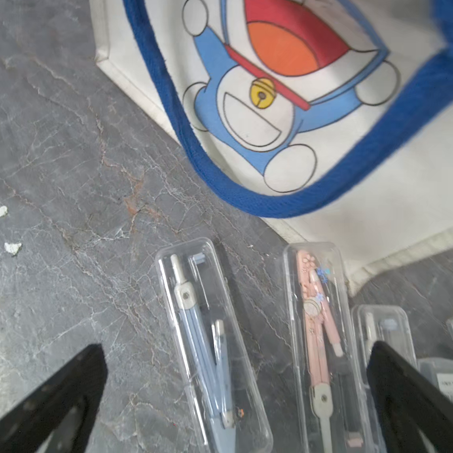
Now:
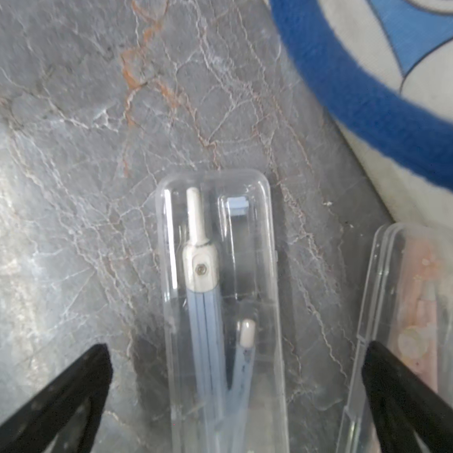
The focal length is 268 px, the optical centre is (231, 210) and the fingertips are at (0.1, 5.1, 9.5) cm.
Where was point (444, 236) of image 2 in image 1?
[312, 244]
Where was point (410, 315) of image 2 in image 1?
[306, 292]
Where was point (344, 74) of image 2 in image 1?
[225, 184]
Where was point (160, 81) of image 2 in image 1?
[147, 207]
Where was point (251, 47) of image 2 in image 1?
[190, 179]
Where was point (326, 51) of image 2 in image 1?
[217, 175]
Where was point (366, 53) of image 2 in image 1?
[243, 169]
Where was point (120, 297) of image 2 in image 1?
[143, 328]
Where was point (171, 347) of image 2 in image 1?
[177, 351]
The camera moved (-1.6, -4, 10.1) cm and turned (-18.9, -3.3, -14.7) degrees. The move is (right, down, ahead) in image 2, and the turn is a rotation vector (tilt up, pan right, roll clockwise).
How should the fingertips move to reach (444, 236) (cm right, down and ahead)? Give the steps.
In image 1: (312, 244)
Lens distortion: small
With the camera's turn undone = (312, 244) rotated by (18.9, 3.3, 14.7) degrees = (329, 178)
Parallax in x = 329 − 444 = -115 px
Pixels from centre = 329 − 231 = 98 px
Depth = (focal length × move right − pixels from centre × move ahead) / parallax = (268 × (-1.6) − 98 × 10.1) / (-115) = (-428.8 − 989.8) / (-115) = -1418.6 / (-115) = 12.3 cm
Right of the camera = (x − centre x) × depth / focal length = (444 − 231) × 12.3 / 268 = 9.8 cm
Down from the camera = (y − centre y) × depth / focal length = (236 − 210) × 12.3 / 268 = 1.2 cm
Offset = (right, down, depth) − fingertips = (9.8, 1.2, 12.3) − (0.1, 5.1, 9.5) = (9.7, -3.9, 2.8) cm
Between the fingers? no
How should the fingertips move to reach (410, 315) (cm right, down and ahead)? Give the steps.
In image 1: (306, 292)
Lens distortion: small
With the camera's turn undone = (306, 292) rotated by (18.9, 3.3, 14.7) degrees = (307, 220)
Parallax in x = 307 − 410 = -103 px
Pixels from centre = 307 − 231 = 76 px
Depth = (focal length × move right − pixels from centre × move ahead) / parallax = (268 × (-1.6) − 76 × 10.1) / (-103) = (-428.8 − 767.6) / (-103) = -1196.4 / (-103) = 11.6 cm
Right of the camera ≈ 7.7 cm
Down from the camera ≈ 4.3 cm
Offset = (right, down, depth) − fingertips = (7.7, 4.3, 11.6) − (0.1, 5.1, 9.5) = (7.6, -0.8, 2.1) cm
Between the fingers? no
